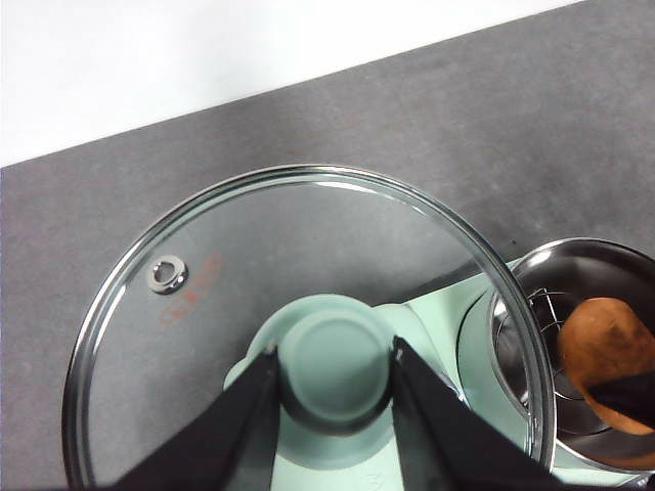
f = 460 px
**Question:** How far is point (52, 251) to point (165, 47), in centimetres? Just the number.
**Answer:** 23.6

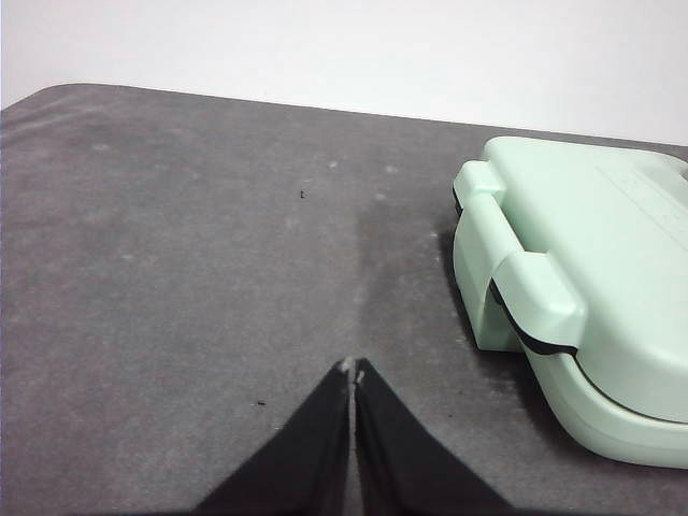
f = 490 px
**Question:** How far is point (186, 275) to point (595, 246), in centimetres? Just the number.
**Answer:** 25.5

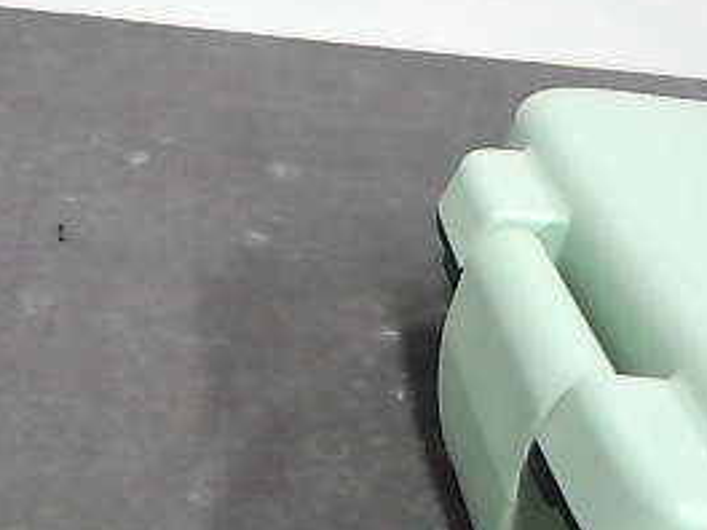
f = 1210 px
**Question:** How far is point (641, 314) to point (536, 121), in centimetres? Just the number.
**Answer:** 11.0

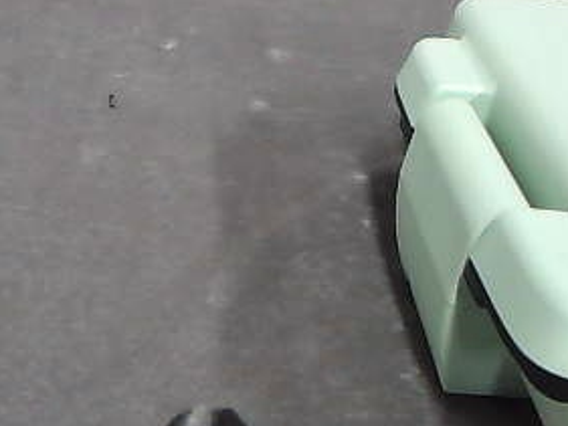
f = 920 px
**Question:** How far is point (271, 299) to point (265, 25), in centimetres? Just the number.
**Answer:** 27.6

